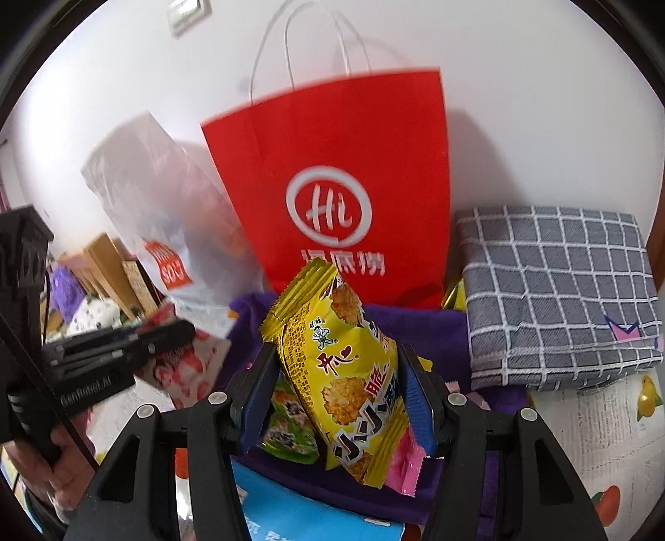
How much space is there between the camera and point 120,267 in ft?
2.166

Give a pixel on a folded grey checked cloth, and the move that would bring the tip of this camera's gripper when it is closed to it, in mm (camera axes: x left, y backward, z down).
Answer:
(557, 291), offset (-249, -83, -27)

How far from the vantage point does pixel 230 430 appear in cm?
6.5

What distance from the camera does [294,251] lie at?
288 millimetres

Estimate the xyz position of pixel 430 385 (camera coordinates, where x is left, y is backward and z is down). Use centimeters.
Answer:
(-3.3, -8.2, 3.6)

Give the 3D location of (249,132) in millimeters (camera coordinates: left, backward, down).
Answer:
(81, -195, -138)

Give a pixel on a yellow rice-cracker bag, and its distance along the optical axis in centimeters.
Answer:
(345,375), 9.2 centimeters

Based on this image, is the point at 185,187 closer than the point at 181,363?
No

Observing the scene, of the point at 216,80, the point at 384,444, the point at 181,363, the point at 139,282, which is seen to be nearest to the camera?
the point at 384,444

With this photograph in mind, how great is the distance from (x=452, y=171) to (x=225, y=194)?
0.314 m

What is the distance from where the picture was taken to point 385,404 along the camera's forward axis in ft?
0.312

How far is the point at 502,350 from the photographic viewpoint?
0.191 meters

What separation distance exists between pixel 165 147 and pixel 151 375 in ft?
0.926

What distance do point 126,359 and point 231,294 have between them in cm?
26.6

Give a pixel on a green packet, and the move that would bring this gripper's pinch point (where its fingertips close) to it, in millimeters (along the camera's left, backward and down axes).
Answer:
(291,425), offset (40, -63, 84)

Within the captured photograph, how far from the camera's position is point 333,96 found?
16.0 centimetres

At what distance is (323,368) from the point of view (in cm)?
9.3

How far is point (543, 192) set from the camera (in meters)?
0.256

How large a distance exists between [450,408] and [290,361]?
0.064 meters

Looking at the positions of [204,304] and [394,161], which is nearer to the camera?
[394,161]

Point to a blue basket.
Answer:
(312,512)
